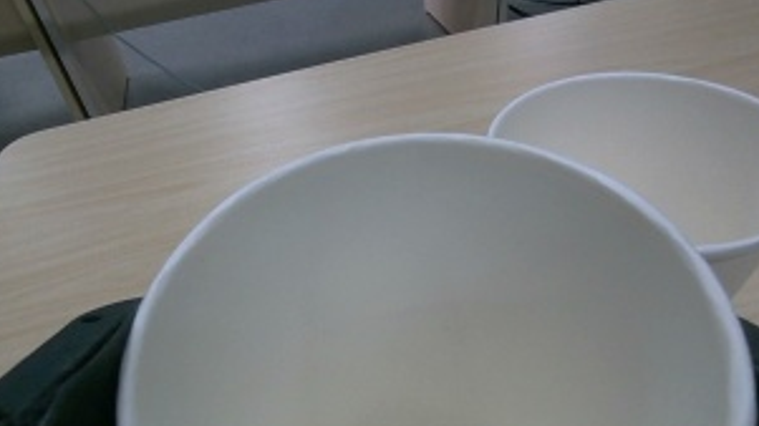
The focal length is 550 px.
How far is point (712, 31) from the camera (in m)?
0.36
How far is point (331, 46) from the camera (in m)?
1.95
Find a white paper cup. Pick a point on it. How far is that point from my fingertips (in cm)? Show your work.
Where the fingertips would meet: at (402, 319), depth ≈ 11.4 cm
White paper cup: at (389, 301), depth ≈ 11.6 cm
Forward = object depth - fingertip depth = 11.6 - 11.4 = 0.2 cm
Right of the fingertips ≈ -0.2 cm
Down from the fingertips ≈ -0.4 cm
Distance = sqrt(forward^2 + right^2 + down^2) = sqrt(0.2^2 + (-0.2)^2 + (-0.4)^2) = 0.5 cm
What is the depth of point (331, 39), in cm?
199.1
